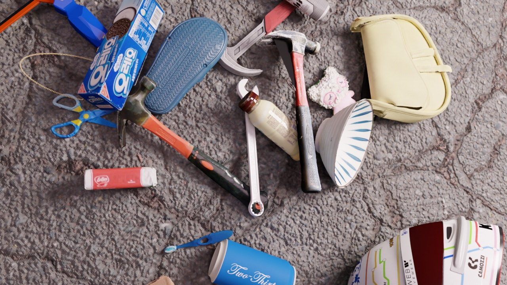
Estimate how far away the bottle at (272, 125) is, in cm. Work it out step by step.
Endpoints: (238, 103), (299, 154)
Actual size ≈ 15.3 cm
Size in the image = √((299 - 238)² + (154 - 103)²) = 80 px
Focal length ≈ 360 px
Depth = focal length × actual size / size in the image = 360 × 15.3 / 80 = 68.8 cm
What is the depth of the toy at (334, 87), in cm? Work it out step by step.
Endpoints: (323, 74), (355, 101)
Actual size ≈ 8.8 cm
Size in the image = √((355 - 323)² + (101 - 74)²) = 42 px
Depth = focal length × actual size / size in the image = 360 × 8.8 / 42 = 75.4 cm
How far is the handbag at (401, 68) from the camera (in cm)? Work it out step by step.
Endpoints: (401, 14), (401, 121)
Actual size ≈ 22.6 cm
Size in the image = 121 - 14 = 107 px
Depth = focal length × actual size / size in the image = 360 × 22.6 / 107 = 76.0 cm
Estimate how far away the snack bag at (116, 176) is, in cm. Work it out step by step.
Endpoints: (83, 179), (156, 176)
Actual size ≈ 12.9 cm
Size in the image = √((156 - 83)² + (179 - 176)²) = 73 px
Depth = focal length × actual size / size in the image = 360 × 12.9 / 73 = 63.6 cm
